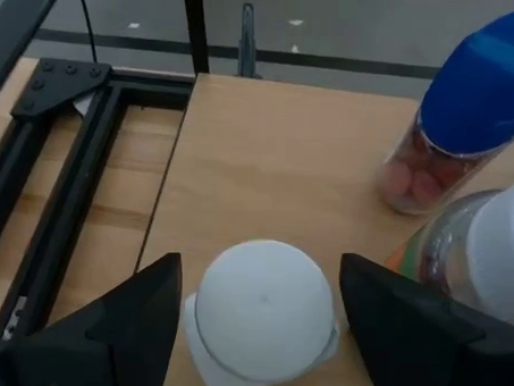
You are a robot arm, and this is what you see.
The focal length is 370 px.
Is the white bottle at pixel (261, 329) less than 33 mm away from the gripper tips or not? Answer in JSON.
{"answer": true}

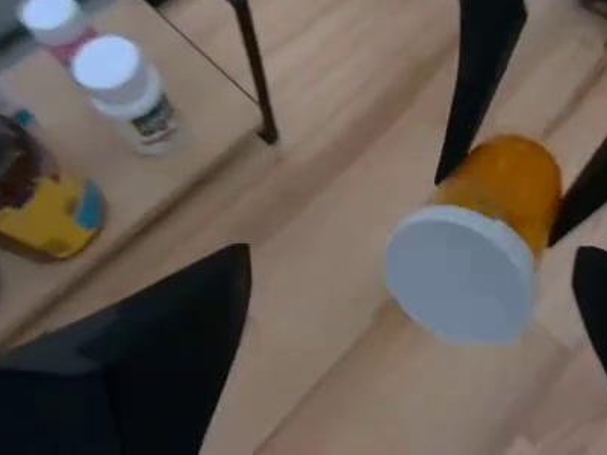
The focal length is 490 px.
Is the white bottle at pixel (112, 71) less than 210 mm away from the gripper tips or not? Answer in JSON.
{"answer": false}

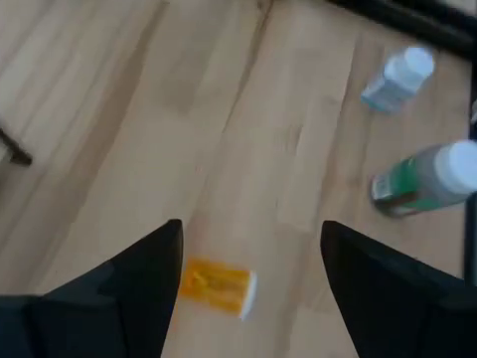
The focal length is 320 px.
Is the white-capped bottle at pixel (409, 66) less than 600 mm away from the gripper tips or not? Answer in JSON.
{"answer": true}

